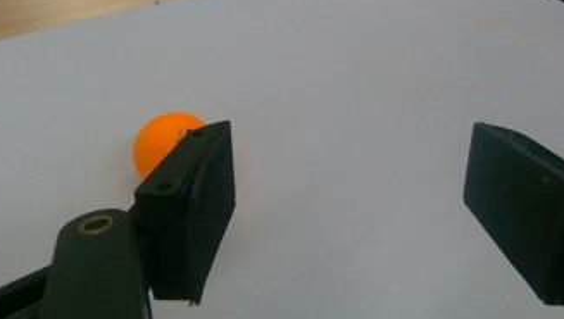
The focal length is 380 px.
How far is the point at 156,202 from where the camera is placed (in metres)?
0.071

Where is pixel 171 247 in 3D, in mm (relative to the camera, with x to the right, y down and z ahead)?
(-21, 17, 73)

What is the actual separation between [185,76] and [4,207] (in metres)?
0.121

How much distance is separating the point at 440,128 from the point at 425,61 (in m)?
0.073

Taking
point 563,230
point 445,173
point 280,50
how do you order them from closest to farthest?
point 563,230 → point 445,173 → point 280,50

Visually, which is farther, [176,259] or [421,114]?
[421,114]

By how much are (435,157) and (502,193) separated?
155 millimetres

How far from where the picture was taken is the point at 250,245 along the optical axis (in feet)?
0.611

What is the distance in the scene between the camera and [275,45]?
28.2 centimetres

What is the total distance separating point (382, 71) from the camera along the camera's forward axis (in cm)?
27.8

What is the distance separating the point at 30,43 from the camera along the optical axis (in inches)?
10.09

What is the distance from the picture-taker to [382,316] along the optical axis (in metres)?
0.172

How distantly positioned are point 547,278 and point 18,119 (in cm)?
25.2

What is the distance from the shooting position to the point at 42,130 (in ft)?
0.709

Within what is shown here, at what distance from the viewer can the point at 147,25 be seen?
0.281 metres

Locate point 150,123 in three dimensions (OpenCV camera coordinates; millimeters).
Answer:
(-62, -17, 183)

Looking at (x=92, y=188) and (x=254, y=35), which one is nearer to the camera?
(x=92, y=188)
